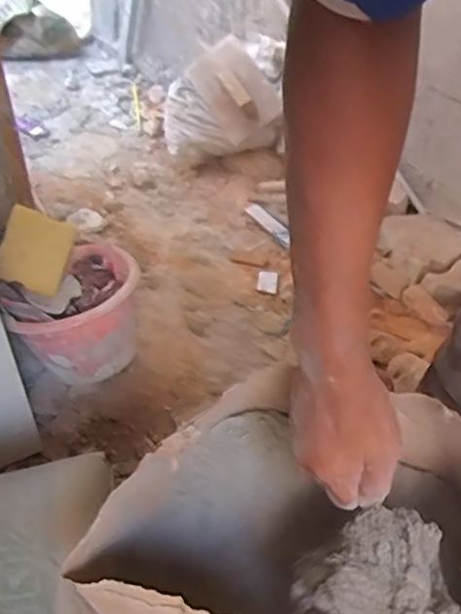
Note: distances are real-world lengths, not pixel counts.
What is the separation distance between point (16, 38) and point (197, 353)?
1.31m

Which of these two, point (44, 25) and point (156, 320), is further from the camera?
point (44, 25)

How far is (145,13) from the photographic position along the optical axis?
1.82 metres

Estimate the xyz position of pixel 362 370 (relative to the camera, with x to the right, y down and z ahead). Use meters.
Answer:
(0.091, 0.044, 0.422)

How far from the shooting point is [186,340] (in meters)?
1.18

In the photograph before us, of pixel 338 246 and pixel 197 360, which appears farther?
pixel 197 360

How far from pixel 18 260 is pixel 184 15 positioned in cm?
114.2

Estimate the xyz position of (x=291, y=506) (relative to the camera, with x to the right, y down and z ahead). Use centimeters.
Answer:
(5.7, 18.8, 57.2)

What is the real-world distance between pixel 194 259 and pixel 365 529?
1.04 metres

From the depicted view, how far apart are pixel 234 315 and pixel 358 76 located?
0.89m

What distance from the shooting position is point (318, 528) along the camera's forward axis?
22.47 inches

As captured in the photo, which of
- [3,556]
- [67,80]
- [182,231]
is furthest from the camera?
[67,80]

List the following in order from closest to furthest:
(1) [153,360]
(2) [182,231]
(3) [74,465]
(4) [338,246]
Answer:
(4) [338,246] < (3) [74,465] < (1) [153,360] < (2) [182,231]

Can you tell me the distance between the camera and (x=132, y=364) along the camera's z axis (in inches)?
42.49

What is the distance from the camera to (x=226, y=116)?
1.48 meters

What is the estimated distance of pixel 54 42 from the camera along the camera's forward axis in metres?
2.00

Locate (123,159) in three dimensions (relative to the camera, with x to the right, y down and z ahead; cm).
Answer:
(-29.0, -40.1, 173.2)

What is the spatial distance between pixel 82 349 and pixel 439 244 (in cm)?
88.0

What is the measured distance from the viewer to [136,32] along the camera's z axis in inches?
73.61

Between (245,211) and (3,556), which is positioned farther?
(245,211)

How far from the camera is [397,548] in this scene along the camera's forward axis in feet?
1.37

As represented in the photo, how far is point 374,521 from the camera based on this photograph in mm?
436

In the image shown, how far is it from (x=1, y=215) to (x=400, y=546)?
3.111ft
